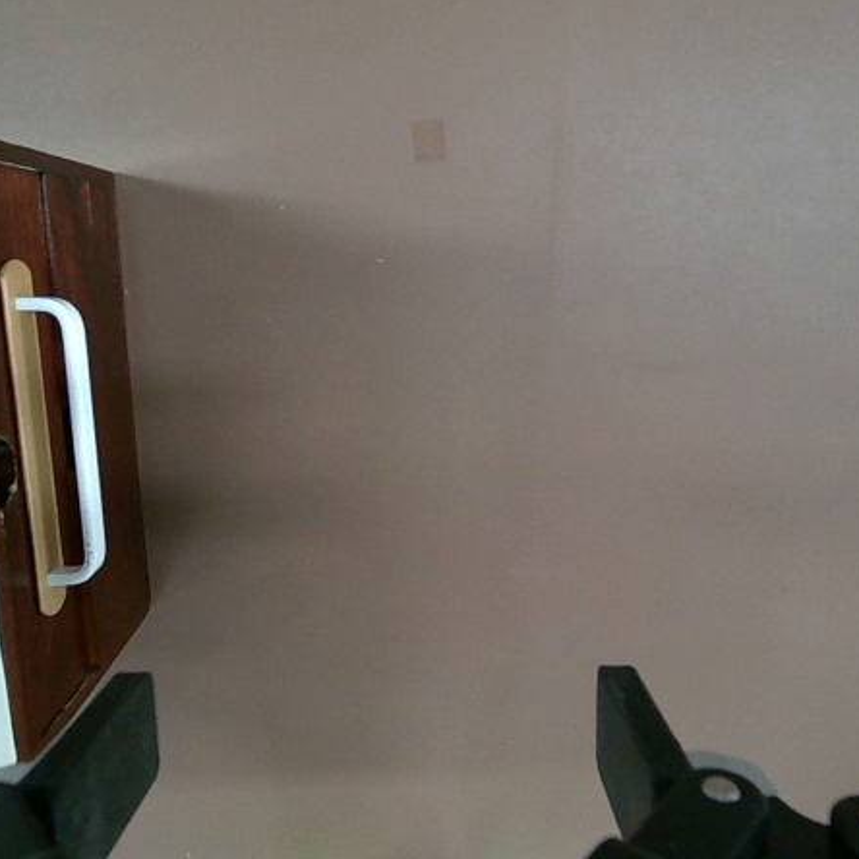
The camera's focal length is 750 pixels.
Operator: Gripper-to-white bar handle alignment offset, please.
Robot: Jog 186 mm to the left and 59 mm up.
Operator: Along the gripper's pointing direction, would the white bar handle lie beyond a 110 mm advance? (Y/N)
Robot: Y
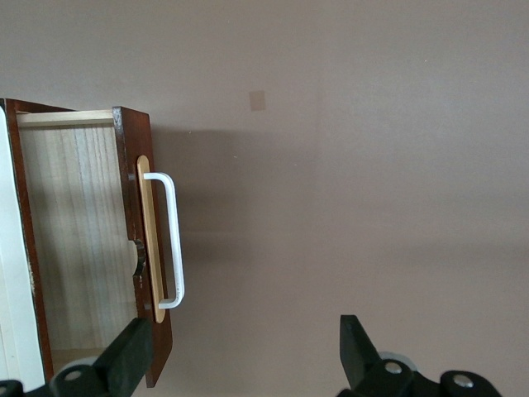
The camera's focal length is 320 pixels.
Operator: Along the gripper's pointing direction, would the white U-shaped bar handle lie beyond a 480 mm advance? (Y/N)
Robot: N
